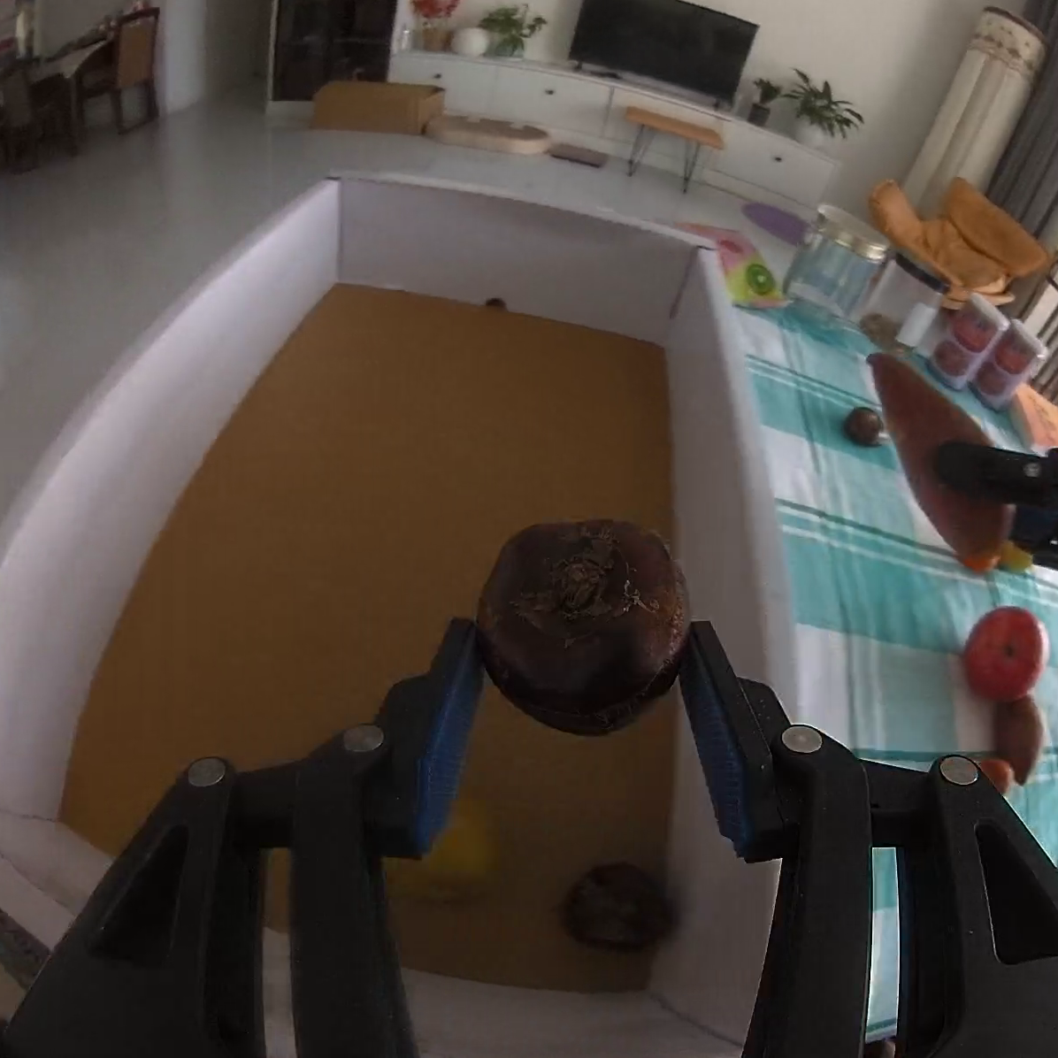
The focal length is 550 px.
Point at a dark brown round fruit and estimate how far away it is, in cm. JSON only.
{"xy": [583, 621], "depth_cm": 10.7}
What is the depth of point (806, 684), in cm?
28.0
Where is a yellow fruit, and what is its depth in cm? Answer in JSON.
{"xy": [457, 851], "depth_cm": 15.6}
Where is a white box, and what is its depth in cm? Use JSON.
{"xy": [740, 475], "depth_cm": 22.8}
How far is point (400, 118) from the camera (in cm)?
203.9
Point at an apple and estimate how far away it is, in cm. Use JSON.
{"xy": [1006, 652], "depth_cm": 27.0}
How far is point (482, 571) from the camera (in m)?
0.272
